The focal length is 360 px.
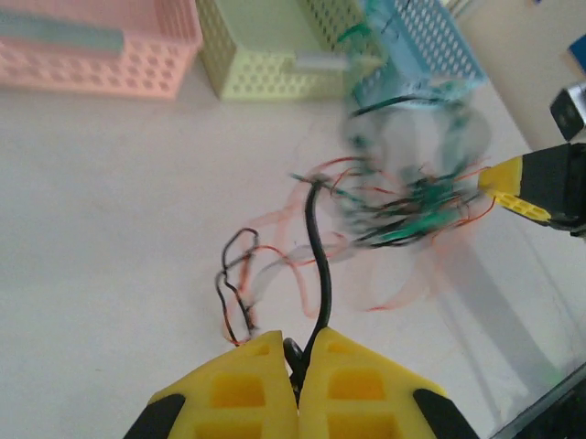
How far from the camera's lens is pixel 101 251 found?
0.920 feet

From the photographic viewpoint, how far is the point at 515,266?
51.9 centimetres

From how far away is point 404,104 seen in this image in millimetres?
538

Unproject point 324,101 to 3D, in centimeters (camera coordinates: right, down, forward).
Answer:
(4.1, -15.6, 47.8)

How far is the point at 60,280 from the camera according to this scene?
0.854 feet

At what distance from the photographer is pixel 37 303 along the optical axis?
0.815 feet

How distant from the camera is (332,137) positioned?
1.500 ft

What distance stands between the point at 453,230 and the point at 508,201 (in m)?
0.177

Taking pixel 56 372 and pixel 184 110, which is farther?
pixel 184 110

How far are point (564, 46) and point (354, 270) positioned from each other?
64.8cm

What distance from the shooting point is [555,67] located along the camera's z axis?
68.3cm

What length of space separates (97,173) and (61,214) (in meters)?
0.046

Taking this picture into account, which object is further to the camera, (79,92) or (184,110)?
(184,110)

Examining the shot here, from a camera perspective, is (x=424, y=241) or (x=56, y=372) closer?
(x=56, y=372)

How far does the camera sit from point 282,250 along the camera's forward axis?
1.166 feet

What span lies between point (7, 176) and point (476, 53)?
2.939ft

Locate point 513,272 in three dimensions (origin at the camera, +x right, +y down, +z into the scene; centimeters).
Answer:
(31.5, 7.6, 51.2)
